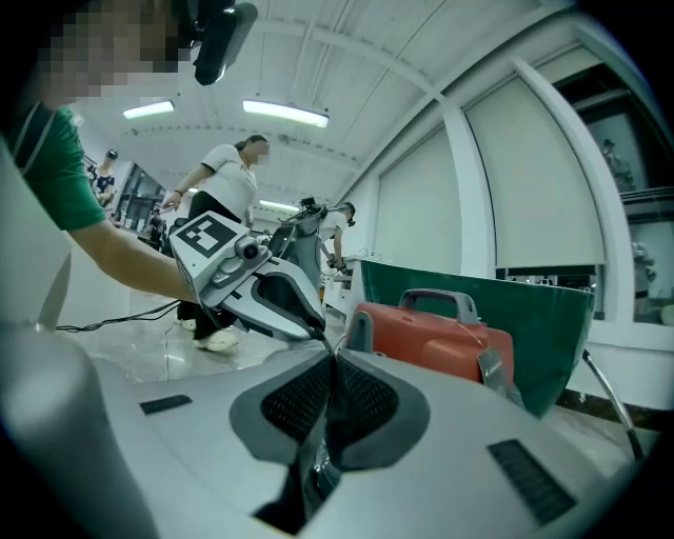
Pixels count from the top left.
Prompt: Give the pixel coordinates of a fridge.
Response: No fridge in view

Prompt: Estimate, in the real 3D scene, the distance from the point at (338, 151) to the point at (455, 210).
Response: About 2.34 metres

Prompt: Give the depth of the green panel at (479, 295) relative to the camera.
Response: About 0.39 metres

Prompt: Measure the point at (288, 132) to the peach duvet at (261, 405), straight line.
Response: Not in view

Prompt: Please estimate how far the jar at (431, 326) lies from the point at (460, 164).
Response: No jar in this image

